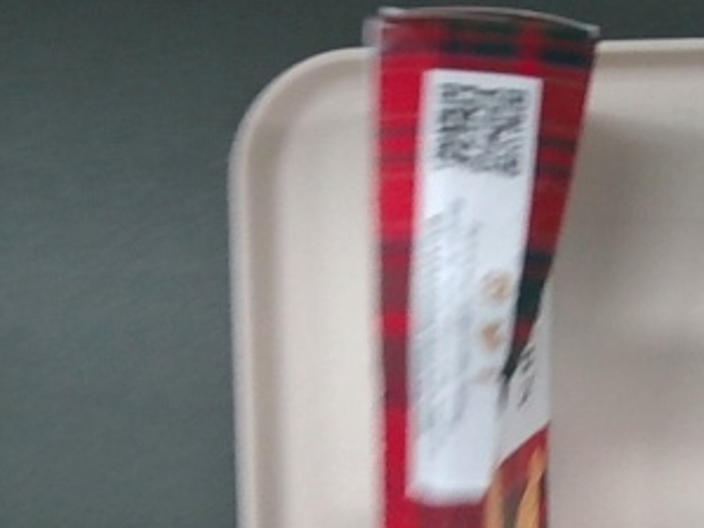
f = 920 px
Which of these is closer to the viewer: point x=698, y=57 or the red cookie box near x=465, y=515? The red cookie box near x=465, y=515, it seems.
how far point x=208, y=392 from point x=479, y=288 ~13.9 cm
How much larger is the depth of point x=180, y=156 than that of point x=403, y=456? About 11.9 cm further away.
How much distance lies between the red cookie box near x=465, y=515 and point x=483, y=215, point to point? ~5.1 cm
